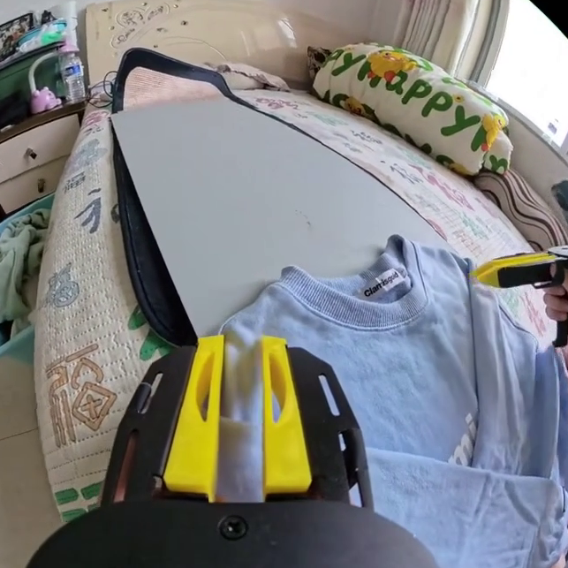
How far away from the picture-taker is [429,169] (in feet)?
2.624

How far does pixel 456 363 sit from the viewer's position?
0.220m

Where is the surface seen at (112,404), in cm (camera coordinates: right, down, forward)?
(-12.9, 8.8, 14.3)

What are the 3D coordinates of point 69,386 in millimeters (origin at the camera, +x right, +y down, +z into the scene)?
(-177, 79, 142)

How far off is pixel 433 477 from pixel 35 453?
0.844m

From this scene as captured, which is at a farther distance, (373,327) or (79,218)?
(79,218)

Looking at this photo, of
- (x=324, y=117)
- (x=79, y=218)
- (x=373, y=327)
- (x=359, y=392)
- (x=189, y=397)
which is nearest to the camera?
(x=189, y=397)

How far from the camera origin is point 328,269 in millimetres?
265

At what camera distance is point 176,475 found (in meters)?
0.049

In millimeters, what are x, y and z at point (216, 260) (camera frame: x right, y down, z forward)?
(-65, -24, 237)

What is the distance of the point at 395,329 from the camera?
22.5cm

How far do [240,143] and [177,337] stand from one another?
1.476 ft

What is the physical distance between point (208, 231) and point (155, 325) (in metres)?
0.123

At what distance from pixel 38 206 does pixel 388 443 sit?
3.246ft

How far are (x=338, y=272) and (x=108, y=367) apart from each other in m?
0.241

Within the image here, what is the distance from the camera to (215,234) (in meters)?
0.263

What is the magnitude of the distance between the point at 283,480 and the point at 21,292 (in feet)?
2.081

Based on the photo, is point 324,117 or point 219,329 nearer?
point 219,329

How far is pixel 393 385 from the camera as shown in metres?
0.190

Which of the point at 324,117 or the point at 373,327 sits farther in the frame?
the point at 324,117

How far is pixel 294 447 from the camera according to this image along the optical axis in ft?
0.209

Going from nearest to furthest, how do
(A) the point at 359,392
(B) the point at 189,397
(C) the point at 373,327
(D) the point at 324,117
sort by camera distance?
(B) the point at 189,397
(A) the point at 359,392
(C) the point at 373,327
(D) the point at 324,117

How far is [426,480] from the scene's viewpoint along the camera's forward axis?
14.5cm
